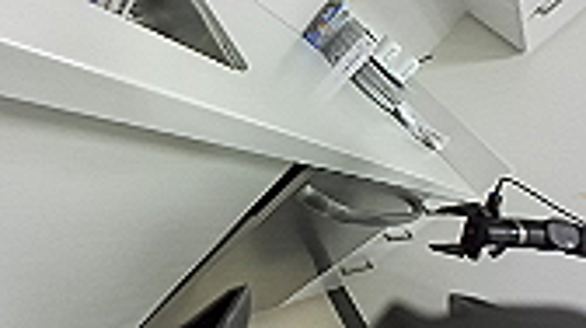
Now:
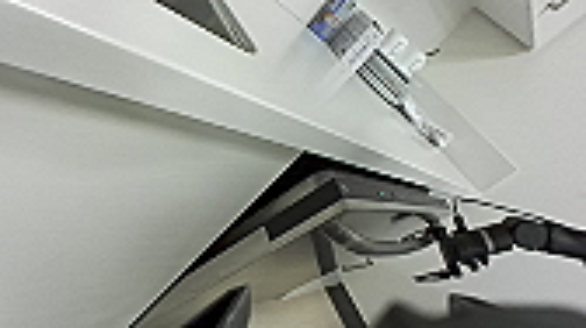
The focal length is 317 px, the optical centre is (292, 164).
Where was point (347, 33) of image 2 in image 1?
[340, 40]
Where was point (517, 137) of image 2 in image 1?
[513, 139]
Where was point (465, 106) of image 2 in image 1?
[460, 109]
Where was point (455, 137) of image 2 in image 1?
[451, 140]
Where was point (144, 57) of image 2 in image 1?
[140, 86]
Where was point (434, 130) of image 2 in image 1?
[430, 134]
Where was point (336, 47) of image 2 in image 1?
[330, 54]
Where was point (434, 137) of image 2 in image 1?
[430, 141]
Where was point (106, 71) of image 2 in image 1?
[104, 100]
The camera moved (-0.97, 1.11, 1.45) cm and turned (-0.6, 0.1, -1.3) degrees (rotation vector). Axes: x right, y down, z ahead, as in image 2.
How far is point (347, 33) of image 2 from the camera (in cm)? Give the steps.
Same point in image 1: (340, 40)
Lens distortion: small
Corrected for the turn = (340, 40) rotated by (0.6, -0.1, 1.3) degrees = (342, 37)
Parallax in x = 342 − 347 = -5 px, too small to triangulate
Estimated depth ≈ 101.0 cm
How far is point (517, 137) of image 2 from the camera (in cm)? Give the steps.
Same point in image 1: (513, 139)
Lens distortion: small
Corrected for the turn = (513, 139) rotated by (0.6, -0.1, 1.3) degrees = (513, 141)
Parallax in x = 513 − 517 = -4 px, too small to triangulate
Estimated depth ≈ 125.8 cm
